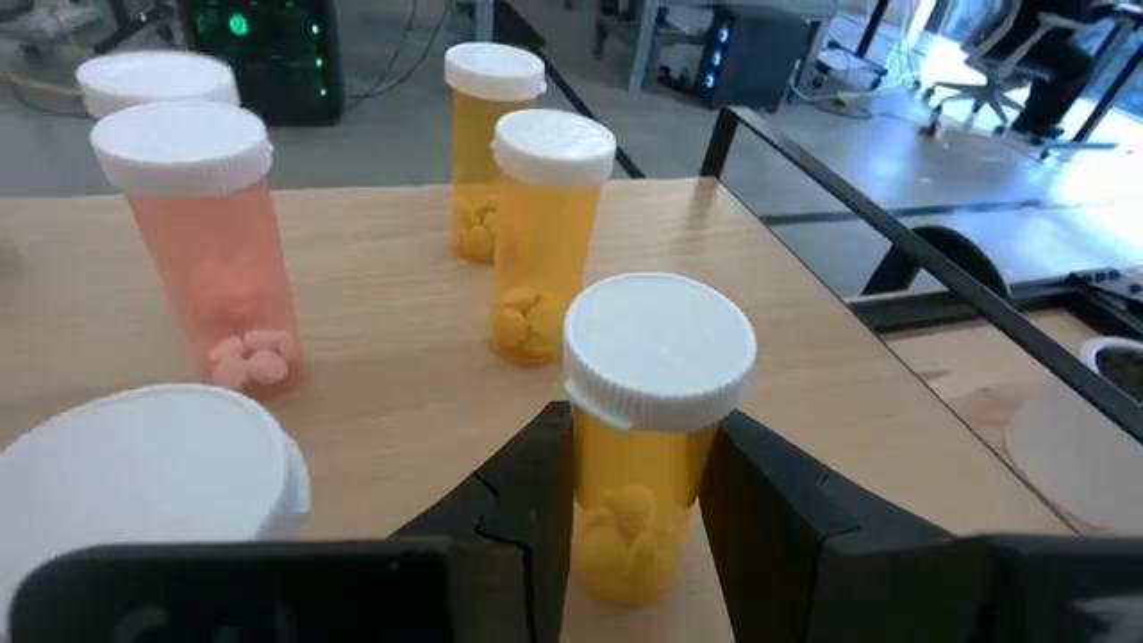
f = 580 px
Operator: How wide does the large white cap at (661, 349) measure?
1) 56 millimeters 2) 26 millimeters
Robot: 2) 26 millimeters
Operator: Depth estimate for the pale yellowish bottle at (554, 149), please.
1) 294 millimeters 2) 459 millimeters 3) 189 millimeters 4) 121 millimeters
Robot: 4) 121 millimeters
